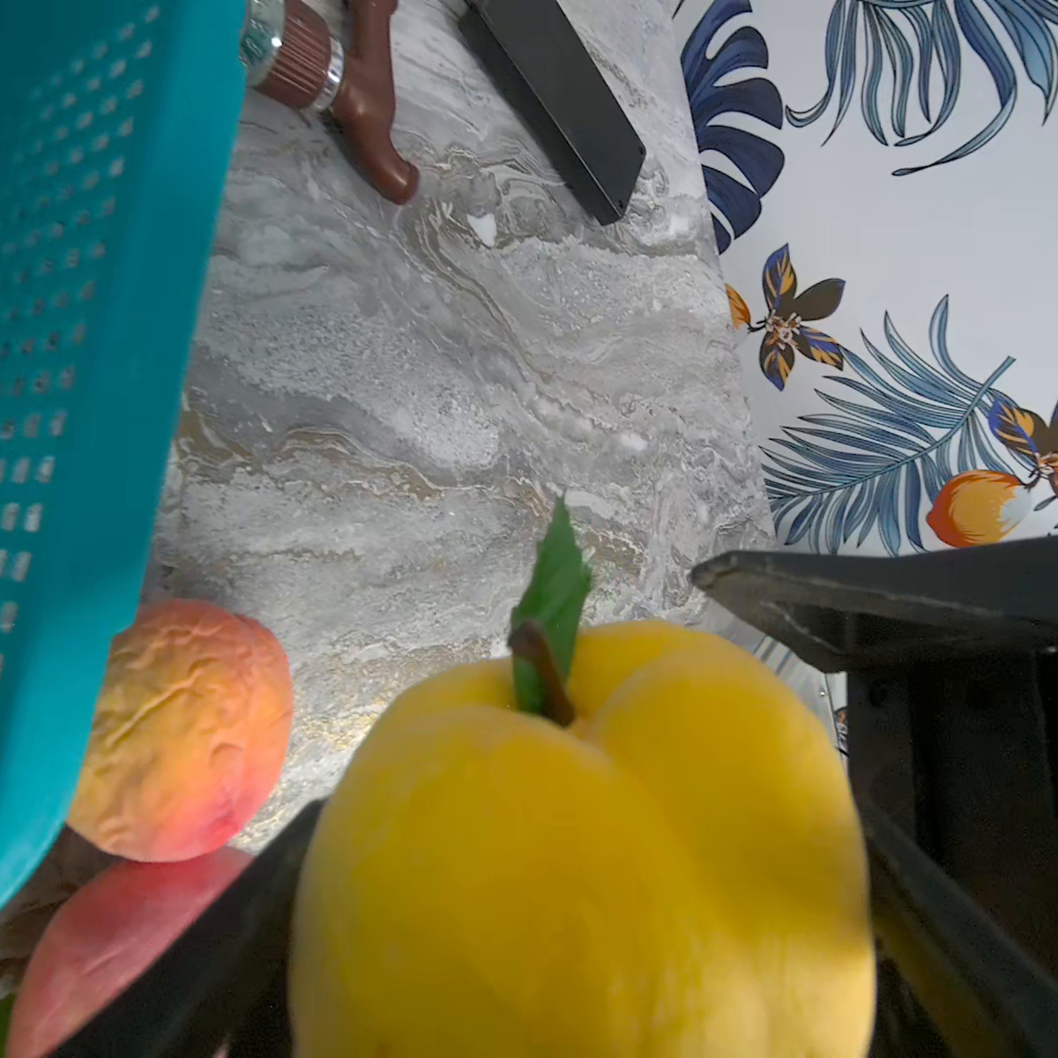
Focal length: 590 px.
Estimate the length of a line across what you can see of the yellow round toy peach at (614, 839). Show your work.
Real span ≈ 6.5 cm
Endpoints: (315, 839), (860, 839)
Apparent span = 860 - 315 = 545 px
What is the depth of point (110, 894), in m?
0.173
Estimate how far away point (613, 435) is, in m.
0.432
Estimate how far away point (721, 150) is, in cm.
60.0
